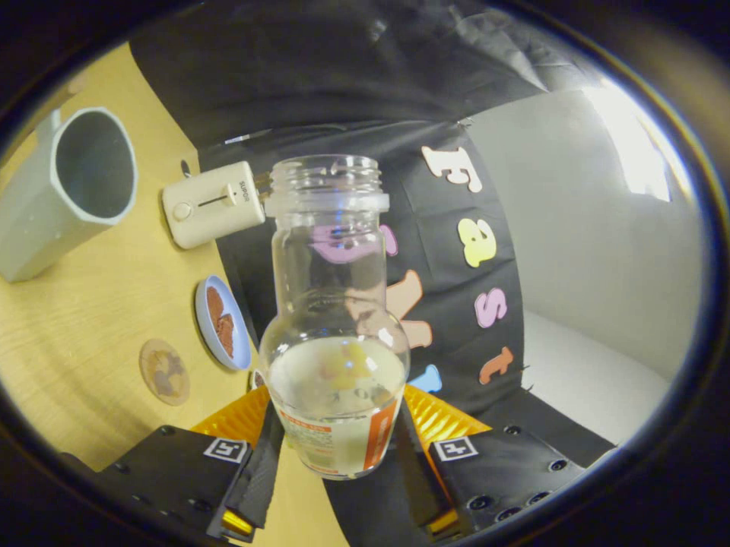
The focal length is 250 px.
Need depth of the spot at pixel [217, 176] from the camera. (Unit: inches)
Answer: Around 14.2 in.
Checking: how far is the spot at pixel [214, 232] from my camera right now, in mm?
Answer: That's 389 mm.
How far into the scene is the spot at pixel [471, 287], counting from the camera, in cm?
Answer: Maybe 115.8 cm.
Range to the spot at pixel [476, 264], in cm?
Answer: That's 118.8 cm.
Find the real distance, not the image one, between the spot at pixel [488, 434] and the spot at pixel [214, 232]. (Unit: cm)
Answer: About 48.1 cm apart.
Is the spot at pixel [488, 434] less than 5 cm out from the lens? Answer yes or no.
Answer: no
